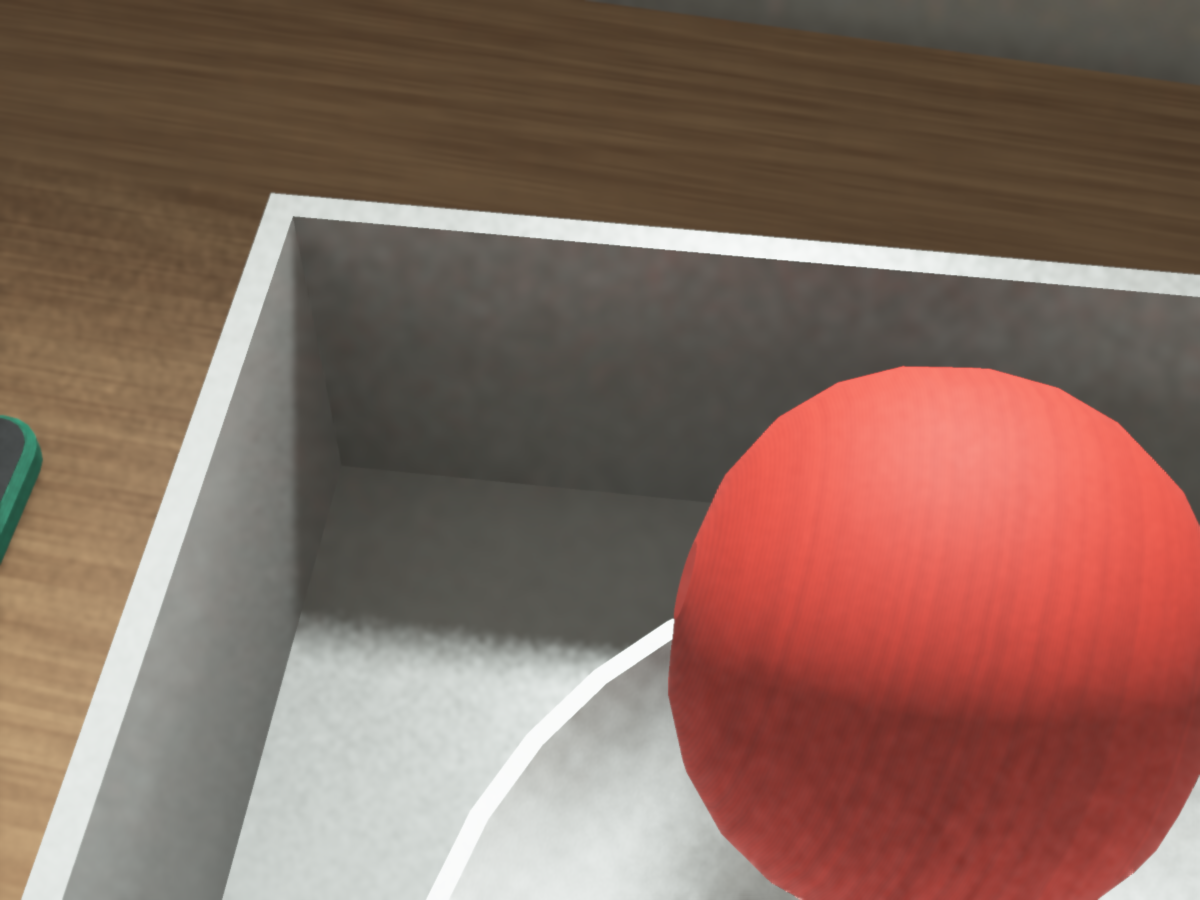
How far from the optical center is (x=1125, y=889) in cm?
28.2

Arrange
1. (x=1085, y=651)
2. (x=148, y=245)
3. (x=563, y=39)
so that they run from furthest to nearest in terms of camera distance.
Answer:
(x=563, y=39) > (x=148, y=245) > (x=1085, y=651)

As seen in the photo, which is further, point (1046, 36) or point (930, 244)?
point (1046, 36)

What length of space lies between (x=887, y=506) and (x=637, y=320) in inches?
4.07

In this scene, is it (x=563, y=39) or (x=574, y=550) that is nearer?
(x=574, y=550)

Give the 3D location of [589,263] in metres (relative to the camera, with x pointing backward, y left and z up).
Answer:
(-0.291, 0.002, 0.033)

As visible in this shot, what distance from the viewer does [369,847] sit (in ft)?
0.967

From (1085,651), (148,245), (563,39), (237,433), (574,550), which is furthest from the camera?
(563,39)

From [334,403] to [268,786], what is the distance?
3.03 inches

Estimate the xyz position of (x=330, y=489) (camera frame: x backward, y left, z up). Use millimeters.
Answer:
(-340, 55, -8)

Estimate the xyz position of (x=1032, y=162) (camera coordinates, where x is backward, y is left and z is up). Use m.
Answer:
(-0.411, -0.107, 0.071)

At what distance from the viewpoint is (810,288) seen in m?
0.290

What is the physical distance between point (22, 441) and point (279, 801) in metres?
0.101

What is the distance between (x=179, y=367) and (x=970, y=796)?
22.6 cm

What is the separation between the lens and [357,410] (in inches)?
13.08

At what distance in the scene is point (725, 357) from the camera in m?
0.306

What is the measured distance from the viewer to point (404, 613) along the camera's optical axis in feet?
1.067

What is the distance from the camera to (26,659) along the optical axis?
32.2 cm

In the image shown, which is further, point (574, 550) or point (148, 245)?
point (148, 245)

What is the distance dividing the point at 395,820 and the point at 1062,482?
14.5cm

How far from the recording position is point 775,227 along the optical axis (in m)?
0.396

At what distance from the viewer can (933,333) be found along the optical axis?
0.295 metres

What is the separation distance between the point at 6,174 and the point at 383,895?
0.216m
